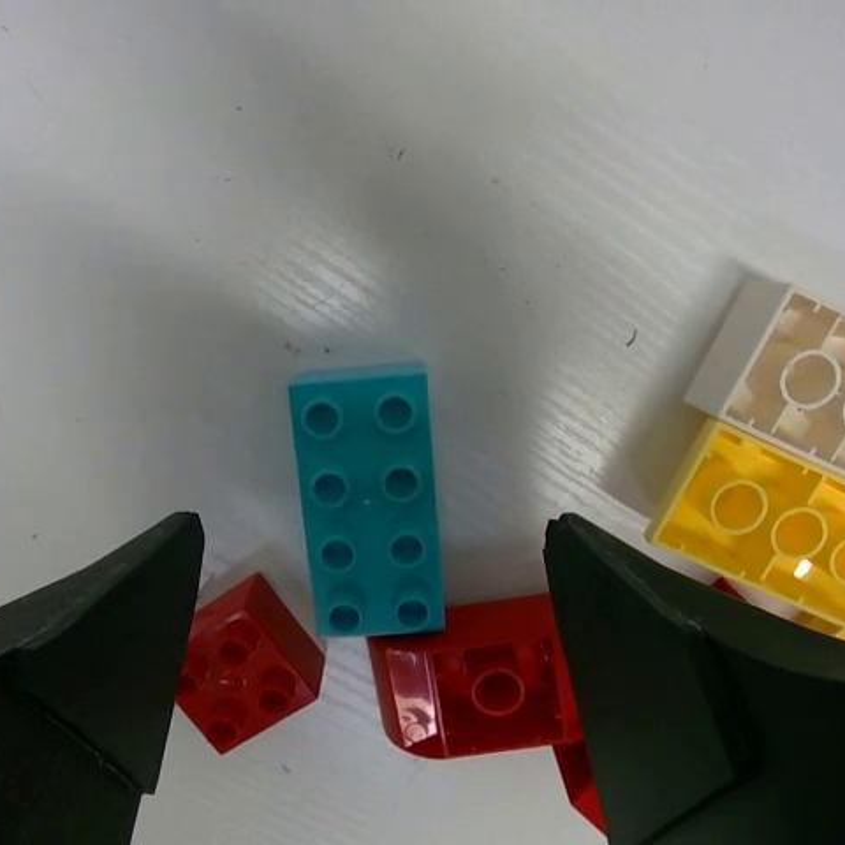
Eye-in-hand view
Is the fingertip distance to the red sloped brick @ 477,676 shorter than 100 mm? yes
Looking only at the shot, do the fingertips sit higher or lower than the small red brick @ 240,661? higher
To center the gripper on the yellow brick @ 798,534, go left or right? right
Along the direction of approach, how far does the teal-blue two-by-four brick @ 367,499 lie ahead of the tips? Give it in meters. 0.011 m
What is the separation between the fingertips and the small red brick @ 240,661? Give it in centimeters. 5.4 cm
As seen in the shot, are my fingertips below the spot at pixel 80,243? yes
